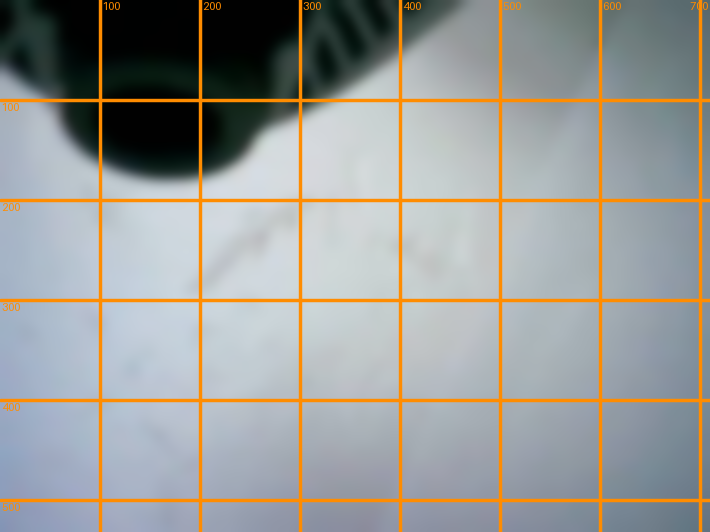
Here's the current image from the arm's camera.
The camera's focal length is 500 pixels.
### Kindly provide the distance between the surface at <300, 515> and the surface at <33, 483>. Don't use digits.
Five inches

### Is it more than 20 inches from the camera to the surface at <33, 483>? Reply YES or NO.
NO

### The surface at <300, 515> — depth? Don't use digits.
Ten inches

